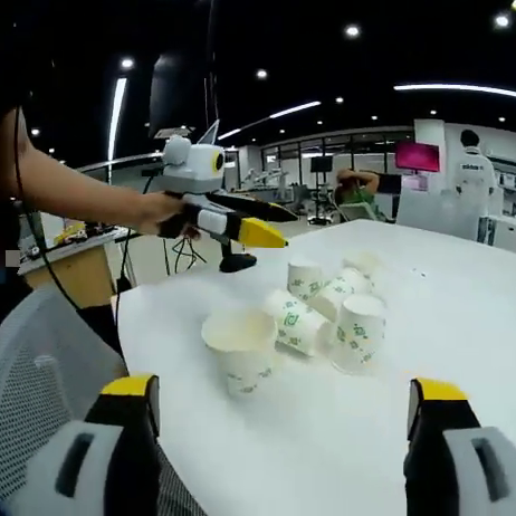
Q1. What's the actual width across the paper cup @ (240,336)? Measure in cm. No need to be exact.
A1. Approximately 6 cm.

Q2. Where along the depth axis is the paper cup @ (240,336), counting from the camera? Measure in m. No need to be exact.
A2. 0.21 m or so.

